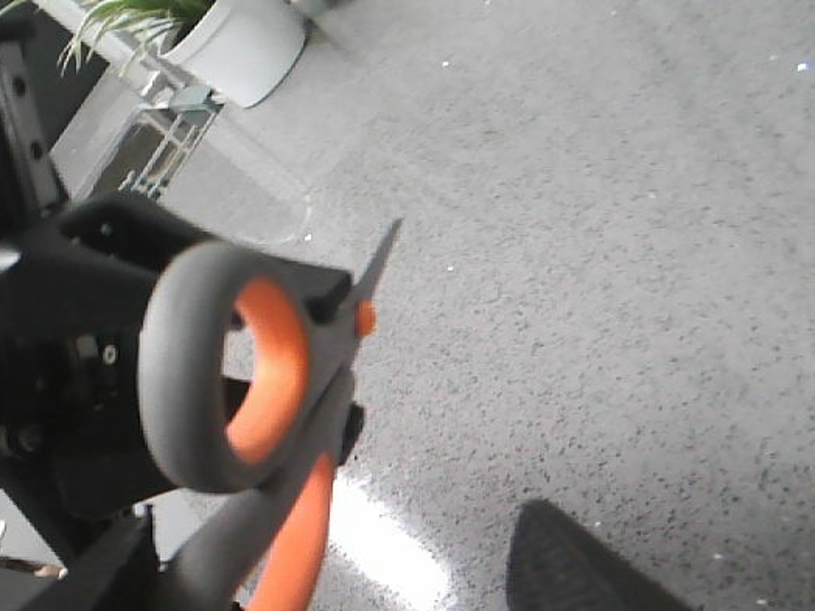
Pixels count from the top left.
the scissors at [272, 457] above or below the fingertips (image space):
above
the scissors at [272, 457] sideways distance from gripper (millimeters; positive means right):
-10
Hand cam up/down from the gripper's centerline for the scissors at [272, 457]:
up
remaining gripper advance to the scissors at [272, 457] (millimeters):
7
